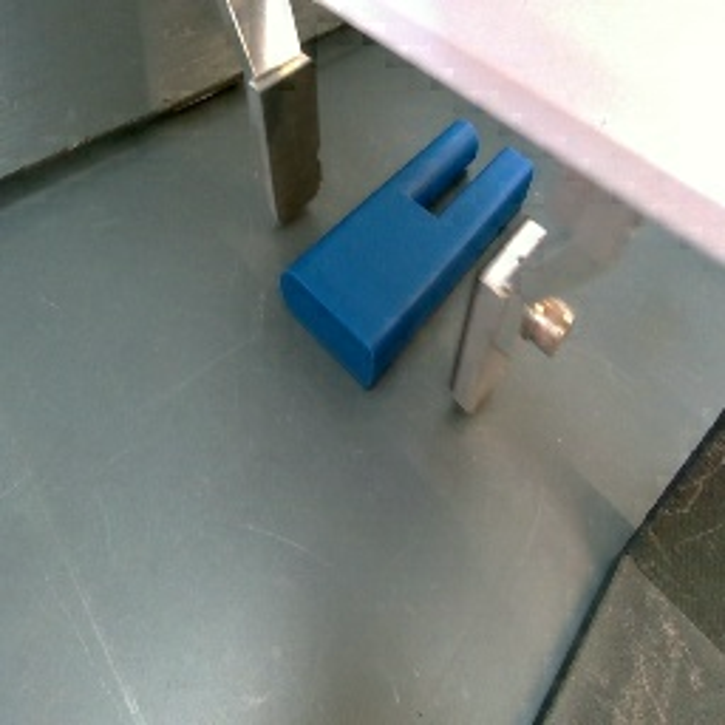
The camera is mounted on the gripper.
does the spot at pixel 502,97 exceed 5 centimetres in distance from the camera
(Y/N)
Y
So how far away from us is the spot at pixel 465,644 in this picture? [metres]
0.104 metres
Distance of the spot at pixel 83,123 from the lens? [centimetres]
17.1 centimetres
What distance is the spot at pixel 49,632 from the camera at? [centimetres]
9.9 centimetres
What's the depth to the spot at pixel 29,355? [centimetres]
13.4 centimetres
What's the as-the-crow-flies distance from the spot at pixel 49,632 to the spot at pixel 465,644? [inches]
3.8 inches
